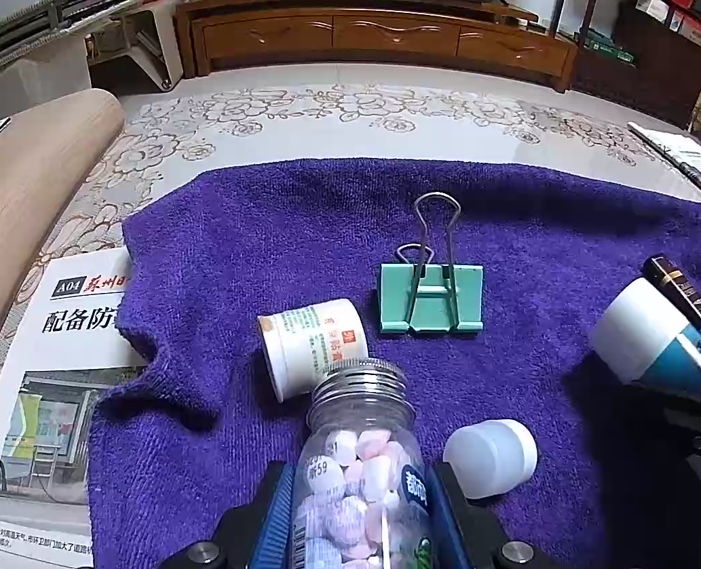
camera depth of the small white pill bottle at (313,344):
125 millimetres
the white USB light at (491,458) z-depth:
104 millimetres
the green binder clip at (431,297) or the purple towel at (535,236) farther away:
The purple towel
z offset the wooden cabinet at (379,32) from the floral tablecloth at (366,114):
1301 millimetres
